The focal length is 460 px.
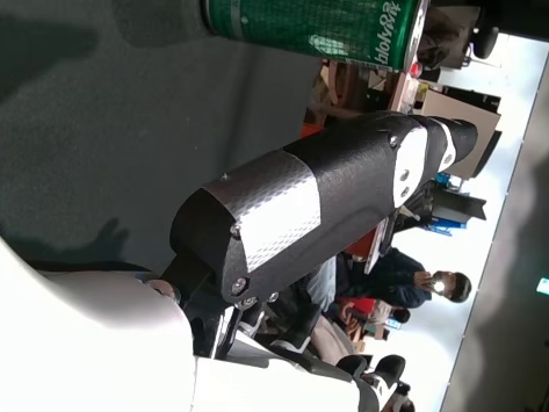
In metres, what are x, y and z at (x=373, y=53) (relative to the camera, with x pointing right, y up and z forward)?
(0.056, 0.086, 0.255)

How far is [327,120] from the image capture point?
7.650 ft

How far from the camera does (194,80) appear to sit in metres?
0.297

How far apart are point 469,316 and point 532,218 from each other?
62.09 inches

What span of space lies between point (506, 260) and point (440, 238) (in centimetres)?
94.1

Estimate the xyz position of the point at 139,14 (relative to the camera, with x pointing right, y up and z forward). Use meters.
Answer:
(-0.066, 0.094, 0.229)

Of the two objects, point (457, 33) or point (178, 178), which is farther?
point (457, 33)

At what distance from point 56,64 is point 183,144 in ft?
0.408

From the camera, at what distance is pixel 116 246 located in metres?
0.270

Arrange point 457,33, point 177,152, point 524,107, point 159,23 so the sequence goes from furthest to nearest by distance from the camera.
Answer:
point 524,107, point 457,33, point 177,152, point 159,23

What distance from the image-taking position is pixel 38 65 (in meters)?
0.183

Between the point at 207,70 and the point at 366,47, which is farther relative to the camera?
the point at 207,70

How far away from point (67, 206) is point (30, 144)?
0.040 m

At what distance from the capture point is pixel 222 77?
334 millimetres

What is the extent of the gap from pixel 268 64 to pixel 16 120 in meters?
0.269

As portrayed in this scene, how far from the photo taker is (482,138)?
76.96 inches

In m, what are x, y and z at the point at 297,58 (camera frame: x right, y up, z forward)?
(0.025, 0.159, 0.493)

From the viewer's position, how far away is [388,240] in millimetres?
1817

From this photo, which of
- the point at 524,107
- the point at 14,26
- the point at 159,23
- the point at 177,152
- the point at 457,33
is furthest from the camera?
the point at 524,107

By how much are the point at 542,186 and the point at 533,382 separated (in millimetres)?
2574

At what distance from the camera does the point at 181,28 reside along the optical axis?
0.268 m

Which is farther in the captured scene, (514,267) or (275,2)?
(514,267)

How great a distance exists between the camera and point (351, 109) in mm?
2370
